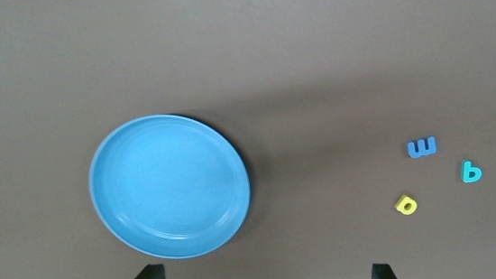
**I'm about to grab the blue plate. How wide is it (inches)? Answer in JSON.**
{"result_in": 7.8}

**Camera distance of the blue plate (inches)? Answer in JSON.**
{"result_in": 18.0}

